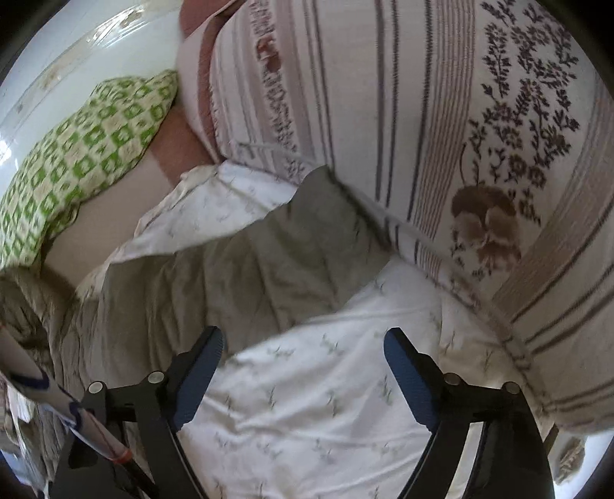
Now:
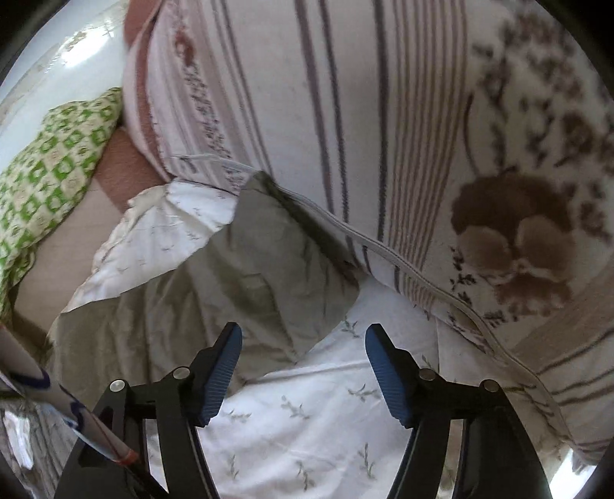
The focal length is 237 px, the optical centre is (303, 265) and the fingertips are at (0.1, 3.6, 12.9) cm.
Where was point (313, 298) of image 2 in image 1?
[358, 258]
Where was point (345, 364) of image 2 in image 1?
[373, 313]
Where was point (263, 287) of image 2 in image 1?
[316, 252]
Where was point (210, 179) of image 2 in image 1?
[267, 165]
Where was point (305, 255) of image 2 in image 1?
[355, 229]
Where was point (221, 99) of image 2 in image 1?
[299, 104]
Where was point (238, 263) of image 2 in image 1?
[295, 233]
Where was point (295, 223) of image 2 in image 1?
[350, 206]
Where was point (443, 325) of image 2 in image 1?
[445, 290]
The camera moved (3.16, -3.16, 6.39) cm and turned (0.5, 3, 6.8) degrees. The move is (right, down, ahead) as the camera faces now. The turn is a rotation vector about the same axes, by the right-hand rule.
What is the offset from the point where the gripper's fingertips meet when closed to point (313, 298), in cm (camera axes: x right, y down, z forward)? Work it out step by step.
Match in image 1: (358, 258)
Lens distortion: small
With the camera's turn undone = (358, 258) rotated by (-0.5, -3, -6.8) degrees = (344, 254)
Parallax in y = 254 - 298 = -44 px
Pixels from centre = 254 - 265 = -11 px
Depth = (focal length * move down - pixels from centre * move ahead) / parallax = (237 * (-3.16) - (-11) * 6.39) / (-44) = (-748.92 - (-70.29)) / (-44) = -678.63 / (-44) = 15.4 cm
Right of the camera = (x - centre x) * depth / focal length = (313 - 303) * 15.4 / 237 = 0.6 cm
Down from the camera = (y - centre y) * depth / focal length = (298 - 265) * 15.4 / 237 = 2.1 cm
From the fingertips = (right, down, depth) - fingertips = (0.6, 2.1, 15.4) - (0.1, 3.6, 12.9) = (0.5, -1.5, 2.5) cm
Is that point where the fingertips would close? no
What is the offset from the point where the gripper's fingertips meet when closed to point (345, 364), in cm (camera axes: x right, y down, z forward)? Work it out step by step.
Match in image 1: (373, 313)
Lens distortion: too large to triangulate
Depth: about 16.1 cm
Right of the camera: about 3.1 cm
Down from the camera: about 7.3 cm
From the fingertips = (right, down, depth) - fingertips = (3.1, 7.3, 16.1) - (0.1, 3.6, 12.9) = (3.0, 3.7, 3.2) cm
Is that point where the fingertips would close? no
